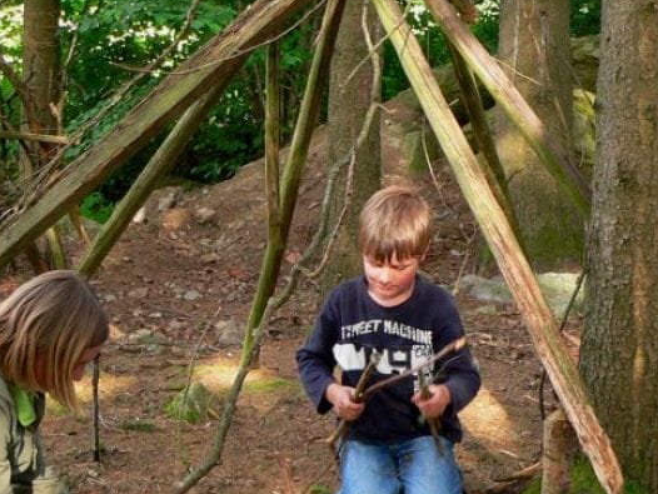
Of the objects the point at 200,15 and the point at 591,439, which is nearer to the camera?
the point at 591,439

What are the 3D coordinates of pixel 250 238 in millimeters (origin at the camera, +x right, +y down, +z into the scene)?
(-626, -76, 9080)

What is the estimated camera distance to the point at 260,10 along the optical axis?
3.70 metres

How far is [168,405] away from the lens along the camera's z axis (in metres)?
5.32

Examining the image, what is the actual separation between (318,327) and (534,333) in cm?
112

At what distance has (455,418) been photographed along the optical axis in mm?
3930

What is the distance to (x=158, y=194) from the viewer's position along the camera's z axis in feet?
36.4

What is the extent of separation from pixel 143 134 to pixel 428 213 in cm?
101

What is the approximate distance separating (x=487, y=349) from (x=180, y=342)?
1.84m

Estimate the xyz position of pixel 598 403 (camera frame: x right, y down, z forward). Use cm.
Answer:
(87, 50, 353)

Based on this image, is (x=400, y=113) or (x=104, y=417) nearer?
(x=104, y=417)

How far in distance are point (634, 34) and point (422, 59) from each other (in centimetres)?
66

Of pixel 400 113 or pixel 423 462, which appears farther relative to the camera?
pixel 400 113

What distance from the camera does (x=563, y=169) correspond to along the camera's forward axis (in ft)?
12.3

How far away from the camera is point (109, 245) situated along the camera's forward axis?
4.32 m

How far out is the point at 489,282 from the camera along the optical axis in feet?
23.7

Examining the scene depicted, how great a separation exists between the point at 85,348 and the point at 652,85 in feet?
5.93

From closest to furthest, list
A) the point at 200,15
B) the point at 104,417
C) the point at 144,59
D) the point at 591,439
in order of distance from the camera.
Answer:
the point at 591,439 → the point at 104,417 → the point at 200,15 → the point at 144,59

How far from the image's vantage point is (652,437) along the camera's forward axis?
3.52 m

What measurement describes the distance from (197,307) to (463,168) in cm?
449

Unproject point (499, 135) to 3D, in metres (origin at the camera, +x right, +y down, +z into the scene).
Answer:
(1.24, -0.81, 7.94)

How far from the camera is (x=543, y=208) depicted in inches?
288

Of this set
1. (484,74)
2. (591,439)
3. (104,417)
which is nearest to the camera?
(591,439)
